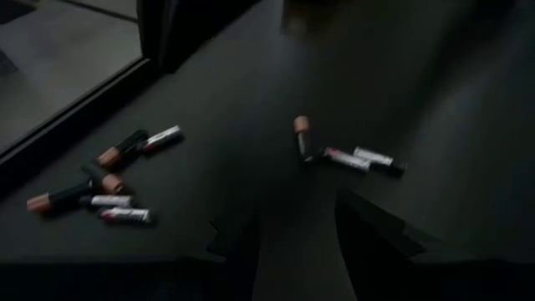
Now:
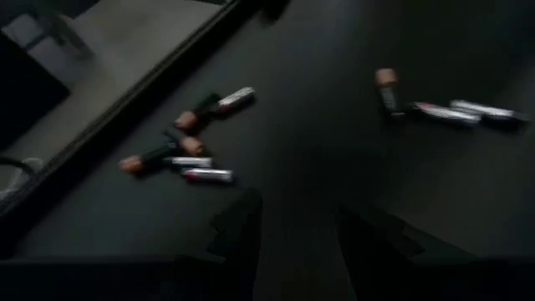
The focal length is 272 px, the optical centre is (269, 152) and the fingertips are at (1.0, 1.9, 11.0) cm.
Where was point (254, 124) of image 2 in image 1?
[179, 163]
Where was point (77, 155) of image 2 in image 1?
out of view
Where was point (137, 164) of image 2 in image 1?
[46, 203]
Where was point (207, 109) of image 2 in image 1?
[133, 147]
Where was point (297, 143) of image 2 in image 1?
[219, 183]
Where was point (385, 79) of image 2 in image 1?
[301, 126]
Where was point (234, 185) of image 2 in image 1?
[155, 225]
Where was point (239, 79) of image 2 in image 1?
[171, 117]
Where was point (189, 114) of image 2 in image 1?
[112, 150]
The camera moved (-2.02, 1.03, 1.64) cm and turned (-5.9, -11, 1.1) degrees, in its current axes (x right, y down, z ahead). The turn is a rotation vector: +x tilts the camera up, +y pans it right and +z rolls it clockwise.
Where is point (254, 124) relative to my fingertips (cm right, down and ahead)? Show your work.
Match in image 1: (179, 163)
Lens distortion: small
Without the rotation = (179, 163) rotated by (5.9, 11, -1.1) degrees = (234, 136)
Shift in x = 234 - 254 = -20 px
Pixels from centre = 234 - 269 = -35 px
Depth = (focal length · move right - pixels from centre · move ahead) / shift = (272 · (-2.02) - (-35) · 1.64) / (-20) = (-549.44 - (-57.4)) / (-20) = -492.04 / (-20) = 24.6 cm
Right of the camera = (x - centre x) · depth / focal length = (254 - 269) · 24.6 / 272 = -1.4 cm
Down from the camera = (y - centre y) · depth / focal length = (124 - 152) · 24.6 / 272 = -2.5 cm
Offset = (right, down, depth) - fingertips = (-1.4, -2.5, 24.6) - (1.0, 1.9, 11.0) = (-2.4, -4.4, 13.6) cm
Would closing now pinch that exact spot? no
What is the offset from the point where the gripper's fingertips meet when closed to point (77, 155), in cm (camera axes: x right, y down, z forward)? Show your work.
Match in image 1: out of view, so can't triangulate
Depth ≈ 26.7 cm
Right of the camera ≈ -19.1 cm
Down from the camera ≈ 0.3 cm
Offset = (right, down, depth) - fingertips = (-19.1, 0.3, 26.7) - (1.0, 1.9, 11.0) = (-20.1, -1.6, 15.7) cm
Would closing now pinch that exact spot? no
